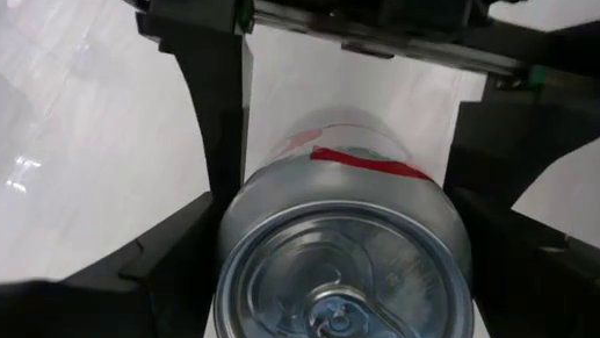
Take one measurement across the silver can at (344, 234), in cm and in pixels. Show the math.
True span ≈ 5.5 cm
Edges: (219, 234), (465, 234)
Span in the image = 465 − 219 = 246 px
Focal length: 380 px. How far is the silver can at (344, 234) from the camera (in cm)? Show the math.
Distance from the camera = focal length × true span / span in the image = 380 × 5.5 / 246 = 8.5 cm
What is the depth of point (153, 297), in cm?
6.4
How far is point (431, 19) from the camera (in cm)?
9.4
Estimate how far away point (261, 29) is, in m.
0.288
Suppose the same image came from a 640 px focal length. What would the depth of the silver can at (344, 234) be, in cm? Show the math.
Distance from the camera = focal length × true span / span in the image = 640 × 5.5 / 246 = 14.3 cm
